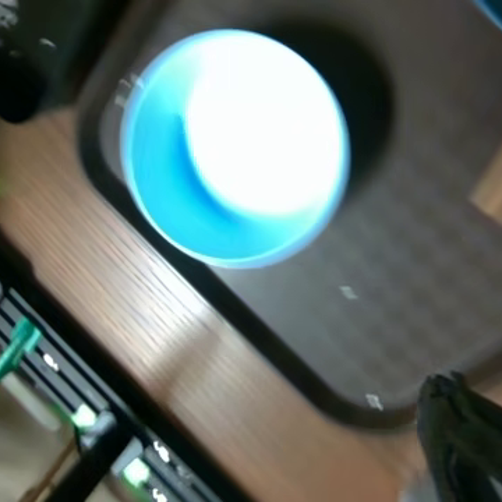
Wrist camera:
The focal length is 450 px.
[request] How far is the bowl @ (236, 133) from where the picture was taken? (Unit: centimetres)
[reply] Roughly 27.6 cm.
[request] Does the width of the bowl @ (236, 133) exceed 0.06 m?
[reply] yep
